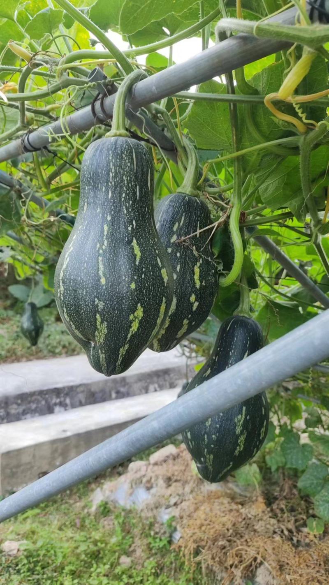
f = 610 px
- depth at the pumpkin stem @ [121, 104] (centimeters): 63
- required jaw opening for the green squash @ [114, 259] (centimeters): 12
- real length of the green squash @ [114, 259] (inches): 10
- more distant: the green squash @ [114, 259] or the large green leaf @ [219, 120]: large green leaf
